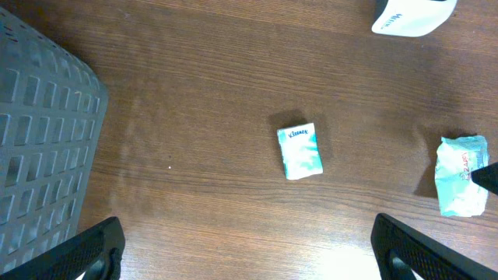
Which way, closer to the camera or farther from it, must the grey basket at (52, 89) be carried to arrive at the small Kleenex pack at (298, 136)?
farther
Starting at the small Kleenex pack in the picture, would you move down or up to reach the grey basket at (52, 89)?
up
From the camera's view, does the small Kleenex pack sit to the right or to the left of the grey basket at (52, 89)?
right
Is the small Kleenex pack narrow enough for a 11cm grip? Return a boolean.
true
